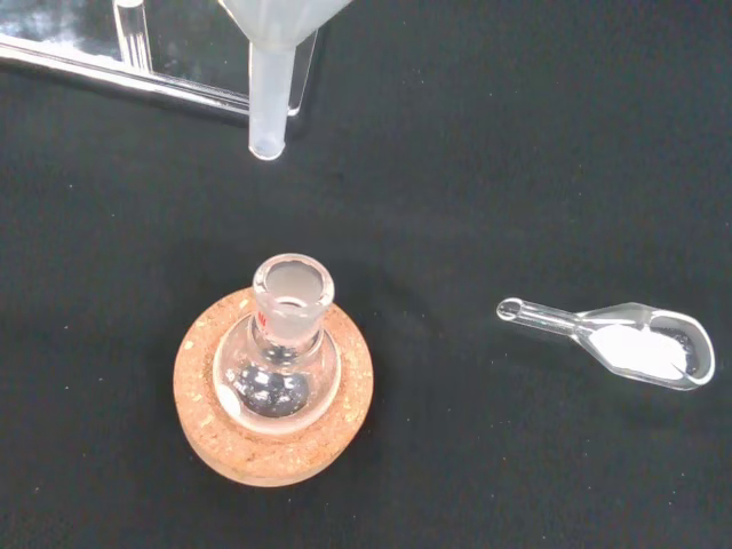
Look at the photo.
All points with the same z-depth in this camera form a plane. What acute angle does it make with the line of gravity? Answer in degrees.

62°.

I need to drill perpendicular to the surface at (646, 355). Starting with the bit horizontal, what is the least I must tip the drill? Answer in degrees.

69°.

